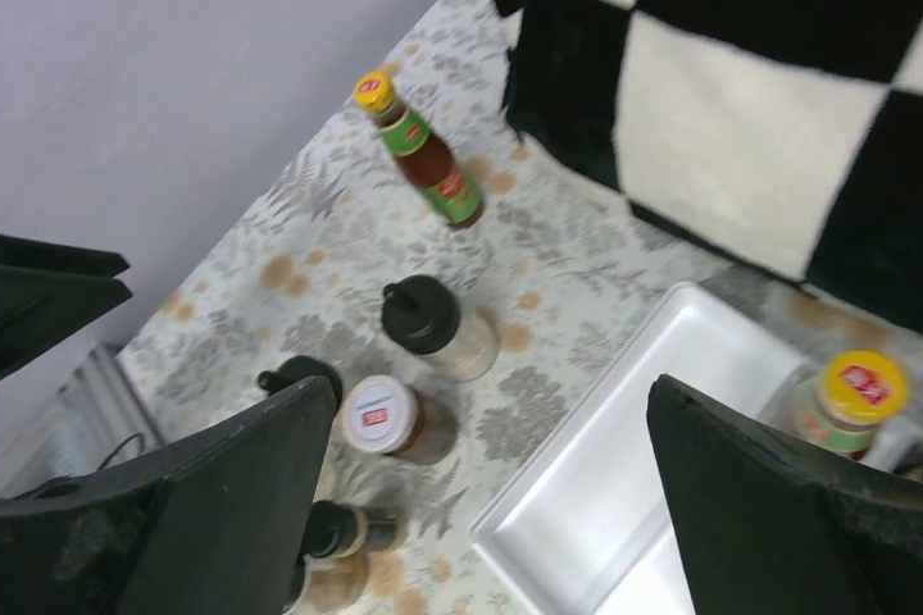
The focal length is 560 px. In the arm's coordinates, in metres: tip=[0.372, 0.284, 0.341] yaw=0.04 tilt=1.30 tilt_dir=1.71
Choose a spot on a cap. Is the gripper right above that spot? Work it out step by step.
Cap: pixel (419, 313)
Going straight down, the gripper lands at: (634, 494)
Error right in the image ≈ -0.137 m
Error up in the image ≈ 0.130 m
Image right, in the arm's axes = (cos(yaw), sin(yaw)) = (cos(0.04), sin(0.04)) = (0.999, 0.040)
Image up, in the arm's axes = (-sin(yaw), cos(yaw)) = (-0.040, 0.999)
Move = error right × image right + error up × image up = -0.137 × (0.999, 0.040) + 0.130 × (-0.040, 0.999) = (-0.142, 0.124) m
Target = tip + move = (0.372, 0.284) + (-0.142, 0.124) = (0.230, 0.408) m
Distance to move = √((-0.142)² + 0.124²) = 0.189 m
Lined up (within 0.02 m)? 0.189 ≥ 0.02, so no
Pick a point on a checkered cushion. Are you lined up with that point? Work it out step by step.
Checkered cushion: pixel (800, 128)
Going straight down, the gripper lands at: (634, 494)
Error right in the image ≈ 0.128 m
Error up in the image ≈ 0.167 m
Image right, in the arm's axes = (cos(yaw), sin(yaw)) = (cos(0.04), sin(0.04)) = (0.999, 0.040)
Image up, in the arm's axes = (-sin(yaw), cos(yaw)) = (-0.040, 0.999)
Move = error right × image right + error up × image up = 0.128 × (0.999, 0.040) + 0.167 × (-0.040, 0.999) = (0.121, 0.172) m
Target = tip + move = (0.372, 0.284) + (0.121, 0.172) = (0.493, 0.456) m
Distance to move = √(0.121² + 0.172²) = 0.210 m
Lined up (within 0.02 m)? 0.210 ≥ 0.02, so no
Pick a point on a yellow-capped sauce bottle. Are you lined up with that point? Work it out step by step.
Yellow-capped sauce bottle: pixel (427, 163)
Going straight down, the gripper lands at: (634, 494)
Error right in the image ≈ -0.138 m
Error up in the image ≈ 0.276 m
Image right, in the arm's axes = (cos(yaw), sin(yaw)) = (cos(0.04), sin(0.04)) = (0.999, 0.040)
Image up, in the arm's axes = (-sin(yaw), cos(yaw)) = (-0.040, 0.999)
Move = error right × image right + error up × image up = -0.138 × (0.999, 0.040) + 0.276 × (-0.040, 0.999) = (-0.149, 0.270) m
Target = tip + move = (0.372, 0.284) + (-0.149, 0.270) = (0.223, 0.554) m
Distance to move = √((-0.149)² + 0.270²) = 0.308 m
Lined up (within 0.02 m)? 0.308 ≥ 0.02, so no
